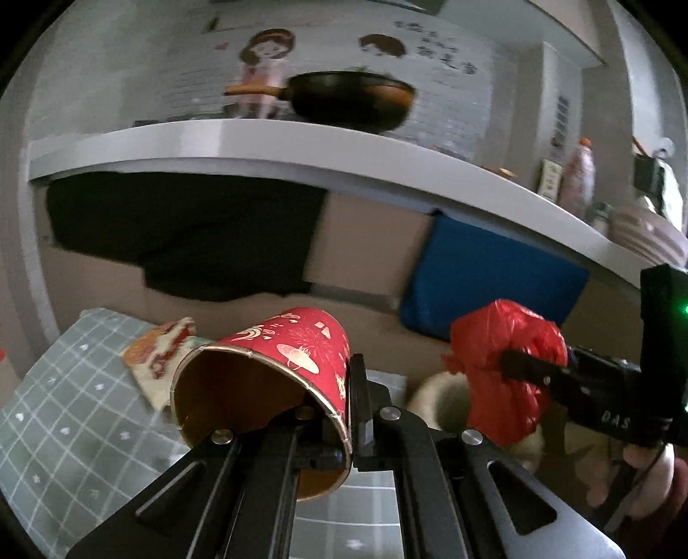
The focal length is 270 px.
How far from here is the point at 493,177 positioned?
0.276 m

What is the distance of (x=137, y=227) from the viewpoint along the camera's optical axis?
1.018 feet

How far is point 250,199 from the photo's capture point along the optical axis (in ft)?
1.006

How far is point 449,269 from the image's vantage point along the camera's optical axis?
35.0 cm

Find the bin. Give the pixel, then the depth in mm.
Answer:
[442, 395], 387 mm

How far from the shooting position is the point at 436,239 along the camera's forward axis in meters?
0.333

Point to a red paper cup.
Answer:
(274, 366)

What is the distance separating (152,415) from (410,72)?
1.094 meters

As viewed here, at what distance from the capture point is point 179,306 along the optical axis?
0.387 meters

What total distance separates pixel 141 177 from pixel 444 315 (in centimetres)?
51.7

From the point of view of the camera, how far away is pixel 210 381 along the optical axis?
0.339ft

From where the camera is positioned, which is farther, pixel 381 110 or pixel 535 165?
pixel 535 165

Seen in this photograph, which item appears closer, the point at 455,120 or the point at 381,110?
the point at 381,110

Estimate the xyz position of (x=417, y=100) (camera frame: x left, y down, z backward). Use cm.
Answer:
(-24.7, -63.6, -70.2)

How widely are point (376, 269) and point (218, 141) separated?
27.2 centimetres

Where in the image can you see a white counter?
(300, 150)

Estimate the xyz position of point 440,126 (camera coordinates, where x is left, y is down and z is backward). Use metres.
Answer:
(-0.330, -0.558, -0.737)

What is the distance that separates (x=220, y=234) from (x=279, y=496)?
0.334 metres

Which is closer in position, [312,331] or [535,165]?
[312,331]

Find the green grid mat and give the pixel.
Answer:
(64, 430)

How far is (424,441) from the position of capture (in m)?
0.062

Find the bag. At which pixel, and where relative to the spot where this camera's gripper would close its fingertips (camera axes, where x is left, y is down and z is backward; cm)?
(498, 331), offset (-10.4, -0.7, -2.4)

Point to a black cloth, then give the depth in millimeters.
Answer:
(184, 241), 321 millimeters
